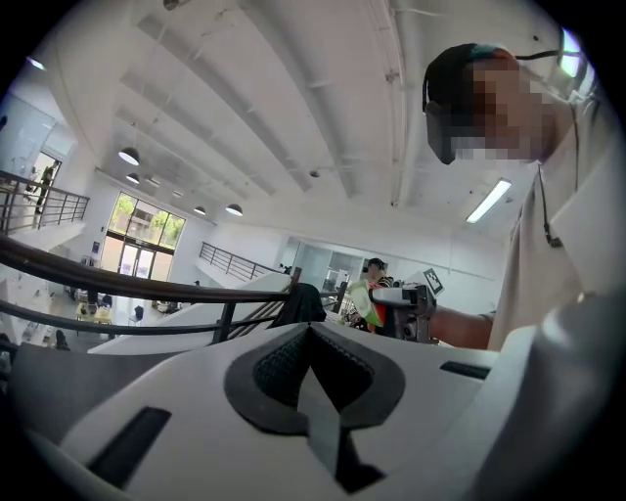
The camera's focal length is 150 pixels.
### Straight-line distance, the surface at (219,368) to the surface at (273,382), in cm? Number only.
3.1

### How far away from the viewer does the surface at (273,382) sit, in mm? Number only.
64

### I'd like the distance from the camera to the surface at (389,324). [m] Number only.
0.244

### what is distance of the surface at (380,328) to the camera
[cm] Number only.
24.9

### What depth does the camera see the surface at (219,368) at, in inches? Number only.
2.0

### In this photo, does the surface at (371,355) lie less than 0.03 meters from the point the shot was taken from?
No

